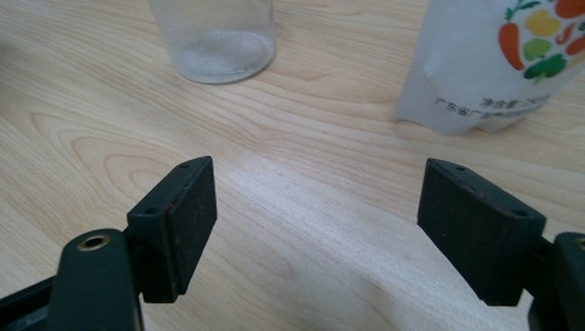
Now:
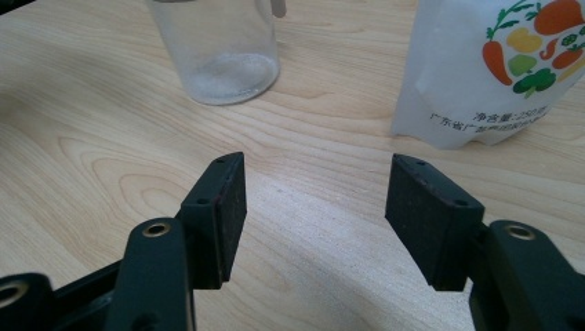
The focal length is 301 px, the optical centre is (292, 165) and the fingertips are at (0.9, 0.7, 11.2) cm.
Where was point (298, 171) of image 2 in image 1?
[299, 154]
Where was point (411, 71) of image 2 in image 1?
[420, 53]
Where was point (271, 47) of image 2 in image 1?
[267, 26]
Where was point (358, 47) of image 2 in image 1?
[355, 30]
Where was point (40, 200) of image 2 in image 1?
[13, 181]
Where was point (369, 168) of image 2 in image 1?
[372, 153]
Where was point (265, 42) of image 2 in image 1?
[261, 20]
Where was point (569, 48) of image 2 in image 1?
[583, 34]
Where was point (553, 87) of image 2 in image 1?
[562, 74]
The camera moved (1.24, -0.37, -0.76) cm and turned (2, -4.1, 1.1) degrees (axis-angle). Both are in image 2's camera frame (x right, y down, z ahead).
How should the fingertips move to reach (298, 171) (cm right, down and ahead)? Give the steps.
In image 1: (299, 154)
Lens distortion: small
With the camera's turn undone = (299, 154) rotated by (-2, 4.1, -1.1) degrees = (320, 164)
Disparity in x = 320 - 298 = 22 px
Pixels from centre = 320 - 292 = 28 px
Depth = (focal length × move right - pixels from centre × move ahead) / disparity = (301 × 1.24 - 28 × (-0.76)) / 22 = (373.24 - (-21.28)) / 22 = 394.52 / 22 = 17.9 cm
Right of the camera = (x - centre x) × depth / focal length = (298 - 292) × 17.9 / 301 = 0.4 cm
Down from the camera = (y - centre y) × depth / focal length = (171 - 165) × 17.9 / 301 = 0.4 cm
From the fingertips = (right, down, depth) - fingertips = (0.4, 0.4, 17.9) - (0.9, 0.7, 11.2) = (-0.5, -0.3, 6.7) cm
Would the fingertips close on that exact spot? no
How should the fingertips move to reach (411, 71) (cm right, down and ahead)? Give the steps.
In image 1: (420, 53)
Lens distortion: small
With the camera's turn undone = (420, 53) rotated by (-2, 4.1, -1.1) degrees = (442, 59)
Disparity in x = 442 - 411 = 31 px
Pixels from centre = 442 - 292 = 150 px
Depth = (focal length × move right - pixels from centre × move ahead) / disparity = (301 × 1.24 - 150 × (-0.76)) / 31 = (373.24 - (-114)) / 31 = 487.24 / 31 = 15.7 cm
Right of the camera = (x - centre x) × depth / focal length = (411 - 292) × 15.7 / 301 = 6.2 cm
Down from the camera = (y - centre y) × depth / focal length = (71 - 165) × 15.7 / 301 = -4.9 cm
From the fingertips = (right, down, depth) - fingertips = (6.2, -4.9, 15.7) - (0.9, 0.7, 11.2) = (5.3, -5.6, 4.5) cm
Would the fingertips close on that exact spot? no
